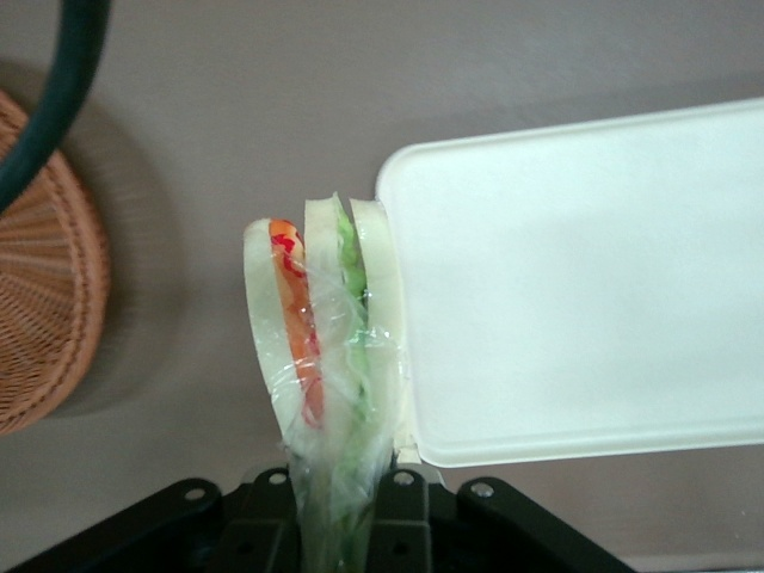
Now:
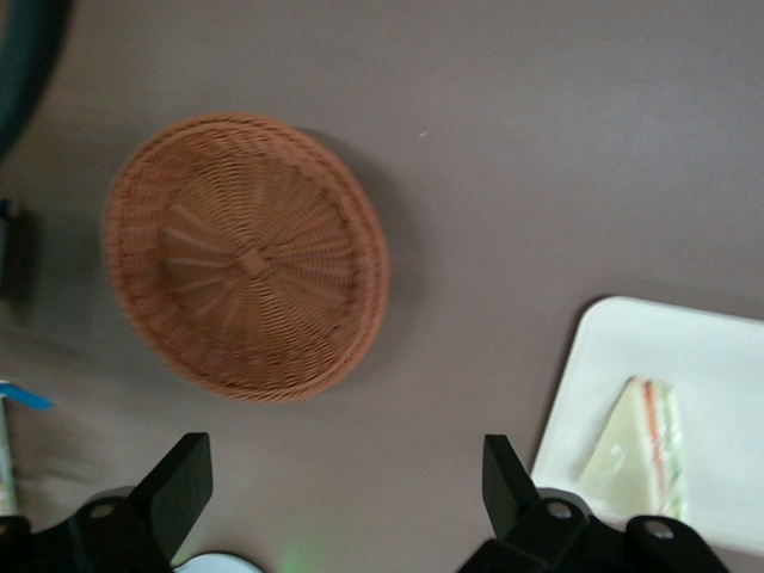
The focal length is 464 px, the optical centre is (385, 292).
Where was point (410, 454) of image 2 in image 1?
[253, 450]
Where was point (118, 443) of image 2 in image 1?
out of view
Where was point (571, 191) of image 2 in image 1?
[296, 27]
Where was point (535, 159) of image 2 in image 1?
[236, 0]
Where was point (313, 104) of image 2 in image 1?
out of view
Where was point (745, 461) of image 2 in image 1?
[662, 319]
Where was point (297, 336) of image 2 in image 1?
[44, 332]
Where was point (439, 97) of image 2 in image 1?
out of view
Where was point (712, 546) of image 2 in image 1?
[670, 450]
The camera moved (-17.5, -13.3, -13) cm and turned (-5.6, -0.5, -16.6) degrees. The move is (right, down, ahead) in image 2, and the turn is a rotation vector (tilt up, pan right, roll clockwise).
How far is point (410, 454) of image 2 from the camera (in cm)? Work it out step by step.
In image 1: (253, 450)
Lens distortion: small
Without the rotation = (253, 450) rotated by (5.6, 0.5, 16.6) degrees = (228, 359)
Parallax in x = 228 − 410 = -182 px
Pixels from centre = 228 − 385 = -157 px
Depth = (focal length × move right − pixels from centre × move ahead) / parallax = (464 × (-17.5) − (-157) × (-13)) / (-182) = (-8120 − 2041) / (-182) = -10161 / (-182) = 55.8 cm
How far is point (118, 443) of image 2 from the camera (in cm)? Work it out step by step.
In image 1: out of view, so can't triangulate
Estimated depth ≈ 62.1 cm
